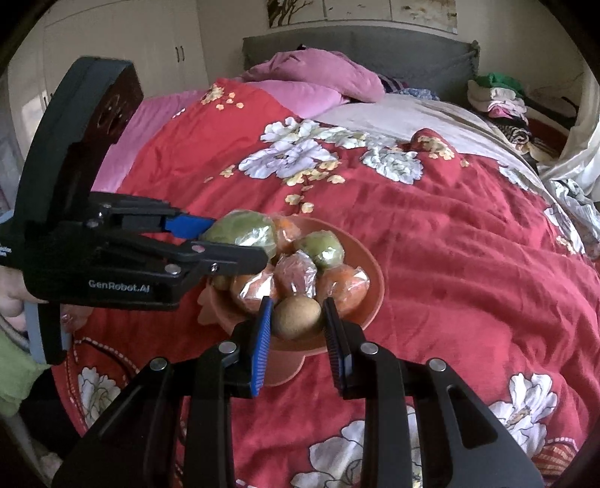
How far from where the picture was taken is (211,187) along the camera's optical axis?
1.013 feet

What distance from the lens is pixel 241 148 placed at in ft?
1.453

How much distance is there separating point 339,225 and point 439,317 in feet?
0.447

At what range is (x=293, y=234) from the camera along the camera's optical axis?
203mm

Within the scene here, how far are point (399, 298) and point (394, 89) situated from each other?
64.86 inches

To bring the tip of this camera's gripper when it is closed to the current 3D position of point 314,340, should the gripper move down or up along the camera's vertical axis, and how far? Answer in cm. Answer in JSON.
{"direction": "down", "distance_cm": 1.9}

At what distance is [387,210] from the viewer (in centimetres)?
23.9

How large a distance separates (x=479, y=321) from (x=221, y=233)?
20.7 cm

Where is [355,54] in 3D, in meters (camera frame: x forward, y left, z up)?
(1.316, -0.464, 1.541)

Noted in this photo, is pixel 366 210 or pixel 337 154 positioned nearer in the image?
pixel 366 210

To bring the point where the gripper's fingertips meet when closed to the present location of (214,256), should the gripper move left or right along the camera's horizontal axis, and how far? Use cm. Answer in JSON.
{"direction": "left", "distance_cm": 4.4}

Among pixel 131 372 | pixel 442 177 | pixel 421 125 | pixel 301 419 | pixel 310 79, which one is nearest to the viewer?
pixel 301 419

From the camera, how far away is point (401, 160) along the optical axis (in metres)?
0.326

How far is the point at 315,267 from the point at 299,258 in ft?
0.067

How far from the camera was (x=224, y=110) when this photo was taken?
412 mm

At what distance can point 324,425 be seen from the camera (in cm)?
10.9

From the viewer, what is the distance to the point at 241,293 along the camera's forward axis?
6.05 inches

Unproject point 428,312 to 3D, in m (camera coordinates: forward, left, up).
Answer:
(0.149, -0.099, -0.049)

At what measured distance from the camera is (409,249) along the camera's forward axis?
0.193 m

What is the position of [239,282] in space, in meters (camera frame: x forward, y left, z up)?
(0.159, 0.041, -0.024)

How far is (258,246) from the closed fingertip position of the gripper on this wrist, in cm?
4.6

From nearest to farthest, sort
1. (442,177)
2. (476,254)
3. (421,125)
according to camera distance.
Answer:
(476,254) < (442,177) < (421,125)

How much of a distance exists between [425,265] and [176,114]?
52.6cm

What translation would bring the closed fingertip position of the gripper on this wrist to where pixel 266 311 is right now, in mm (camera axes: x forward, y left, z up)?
(-23, 16, 6)

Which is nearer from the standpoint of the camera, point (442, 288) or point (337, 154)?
point (442, 288)

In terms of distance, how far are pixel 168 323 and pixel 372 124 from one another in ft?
2.203

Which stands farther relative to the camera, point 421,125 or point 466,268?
point 421,125
